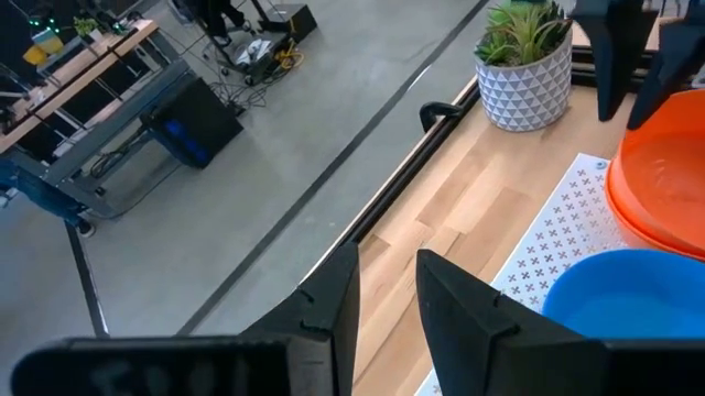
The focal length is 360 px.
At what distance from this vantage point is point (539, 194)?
493 mm

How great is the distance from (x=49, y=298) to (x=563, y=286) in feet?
10.494

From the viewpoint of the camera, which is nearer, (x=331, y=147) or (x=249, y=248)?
(x=249, y=248)

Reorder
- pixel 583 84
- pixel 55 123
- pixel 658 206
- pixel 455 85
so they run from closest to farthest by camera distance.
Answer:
1. pixel 658 206
2. pixel 583 84
3. pixel 455 85
4. pixel 55 123

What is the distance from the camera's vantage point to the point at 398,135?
6.564ft

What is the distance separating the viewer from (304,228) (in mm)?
1853

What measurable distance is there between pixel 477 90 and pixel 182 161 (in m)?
2.438

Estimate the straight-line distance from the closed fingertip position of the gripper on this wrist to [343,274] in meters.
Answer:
0.028

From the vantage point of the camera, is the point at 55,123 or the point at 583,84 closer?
the point at 583,84

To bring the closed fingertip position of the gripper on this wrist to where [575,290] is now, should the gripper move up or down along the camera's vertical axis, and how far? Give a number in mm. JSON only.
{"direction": "down", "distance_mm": 44}

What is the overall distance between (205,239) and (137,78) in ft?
4.352

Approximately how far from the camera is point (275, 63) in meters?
3.064

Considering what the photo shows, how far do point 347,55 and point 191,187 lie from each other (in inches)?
60.90

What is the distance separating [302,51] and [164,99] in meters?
1.303

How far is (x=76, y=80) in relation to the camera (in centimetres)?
218.1

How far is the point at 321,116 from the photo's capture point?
2419 mm

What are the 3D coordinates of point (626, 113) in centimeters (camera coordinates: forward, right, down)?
(51.1, 39.2, -12.7)

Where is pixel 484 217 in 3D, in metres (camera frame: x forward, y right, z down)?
(0.507, 0.183, 0.022)

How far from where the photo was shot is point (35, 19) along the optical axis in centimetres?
224.4

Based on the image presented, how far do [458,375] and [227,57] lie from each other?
11.507ft

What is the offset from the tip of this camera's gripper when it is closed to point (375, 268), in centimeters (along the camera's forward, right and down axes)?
(42.0, 1.9, 8.1)

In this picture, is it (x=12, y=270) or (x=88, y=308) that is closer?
(x=88, y=308)

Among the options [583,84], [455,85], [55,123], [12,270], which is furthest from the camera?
[12,270]

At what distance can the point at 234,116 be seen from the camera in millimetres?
2642

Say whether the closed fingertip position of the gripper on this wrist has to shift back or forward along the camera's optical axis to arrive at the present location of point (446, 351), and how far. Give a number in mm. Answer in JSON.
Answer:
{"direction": "back", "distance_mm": 29}

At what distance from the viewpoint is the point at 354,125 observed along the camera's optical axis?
2.220 meters

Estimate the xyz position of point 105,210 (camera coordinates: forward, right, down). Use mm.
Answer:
(2642, -1872, 68)
